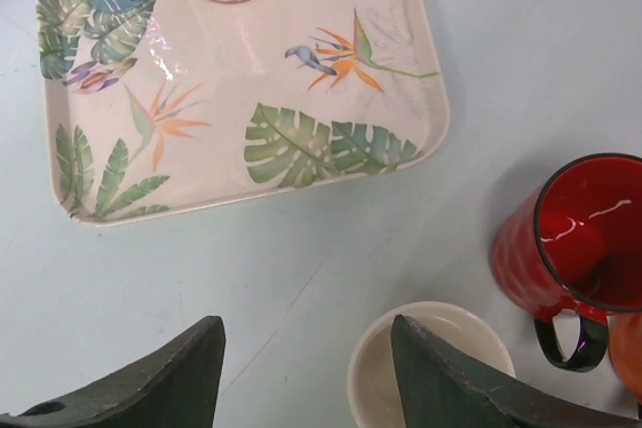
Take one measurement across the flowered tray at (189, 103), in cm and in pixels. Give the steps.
Physical size ≈ 31.3 cm
Edges: (47, 110), (448, 110)
Apparent size = 448 - 47 = 401 px
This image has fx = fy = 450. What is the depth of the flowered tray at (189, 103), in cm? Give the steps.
Distance from the camera = focal length · physical size / apparent size = 450 · 31.3 / 401 = 35.1 cm
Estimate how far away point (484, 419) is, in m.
0.073
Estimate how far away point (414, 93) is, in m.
0.346
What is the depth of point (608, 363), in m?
0.305
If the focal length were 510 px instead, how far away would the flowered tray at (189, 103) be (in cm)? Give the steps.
Distance from the camera = focal length · physical size / apparent size = 510 · 31.3 / 401 = 39.8 cm
